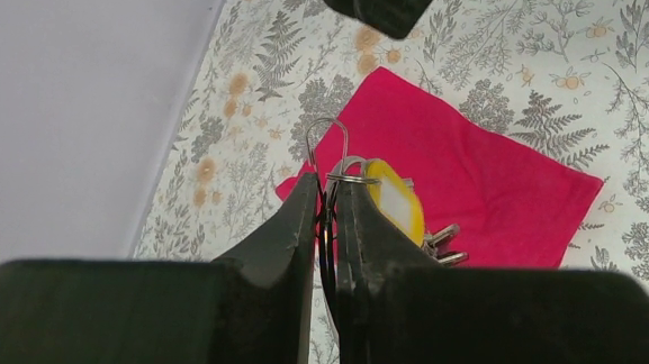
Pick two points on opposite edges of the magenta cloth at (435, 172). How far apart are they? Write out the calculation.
Real span: about 27.0 cm
Opposite edges: (345, 125), (569, 241)
Span in pixels = sqrt((569 - 345)^2 + (241 - 125)^2) = 252 px
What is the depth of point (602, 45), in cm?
42.4
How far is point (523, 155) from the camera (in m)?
0.42
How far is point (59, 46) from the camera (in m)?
0.62
